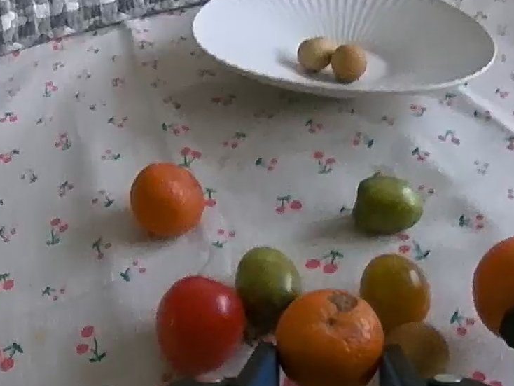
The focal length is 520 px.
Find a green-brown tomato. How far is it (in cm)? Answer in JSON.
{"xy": [269, 277], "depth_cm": 20.6}
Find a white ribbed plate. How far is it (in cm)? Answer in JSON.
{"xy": [406, 42], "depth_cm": 39.2}
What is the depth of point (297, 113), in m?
0.33
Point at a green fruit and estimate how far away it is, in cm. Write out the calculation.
Location: (386, 204)
Edge pixels: (355, 199), (422, 215)
Span in pixels = sqrt((422 - 355)^2 + (215 - 199)^2) = 69 px
Physical span ≈ 3.4 cm
Distance = focal length * physical span / span in pixels = 520 * 3.4 / 69 = 25.6 cm
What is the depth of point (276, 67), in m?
0.35
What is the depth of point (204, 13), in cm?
35.1
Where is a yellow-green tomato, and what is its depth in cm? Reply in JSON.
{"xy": [395, 290], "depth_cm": 20.5}
